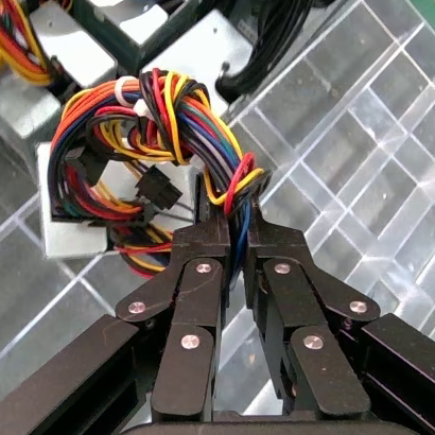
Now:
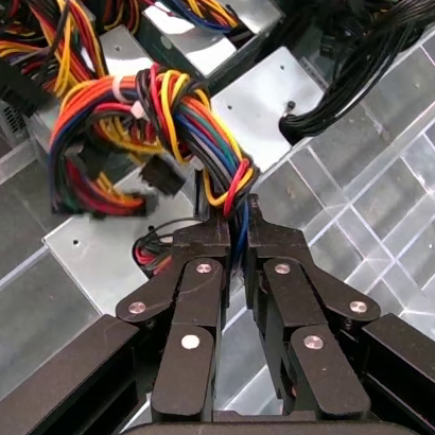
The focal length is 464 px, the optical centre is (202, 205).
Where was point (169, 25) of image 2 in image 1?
out of view
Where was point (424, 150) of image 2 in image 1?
[370, 103]
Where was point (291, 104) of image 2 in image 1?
[225, 65]
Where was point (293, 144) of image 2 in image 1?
[231, 103]
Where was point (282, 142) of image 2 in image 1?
[221, 102]
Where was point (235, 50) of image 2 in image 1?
[167, 17]
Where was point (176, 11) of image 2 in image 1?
out of view
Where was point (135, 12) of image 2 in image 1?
out of view
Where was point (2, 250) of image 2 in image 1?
out of view
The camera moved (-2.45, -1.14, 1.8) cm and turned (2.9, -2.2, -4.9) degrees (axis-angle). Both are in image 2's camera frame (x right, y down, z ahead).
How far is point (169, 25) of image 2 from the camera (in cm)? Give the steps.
Match in image 1: out of view, so can't triangulate
Depth by eye ≈ 31.1 cm
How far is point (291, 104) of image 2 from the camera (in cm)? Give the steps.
Match in image 1: (225, 65)
Lens distortion: small
With the camera's turn undone = (225, 65) rotated by (-2.9, 2.2, 4.9) degrees = (253, 93)
Disparity in x = 253 − 291 = -38 px
Pixels from centre = 253 − 202 = 51 px
Depth = (focal length × move right − pixels from centre × move ahead) / disparity = (464 × (-2.45) − 51 × 1.8) / (-38) = (-1136.8 − 91.8) / (-38) = -1228.6 / (-38) = 32.3 cm
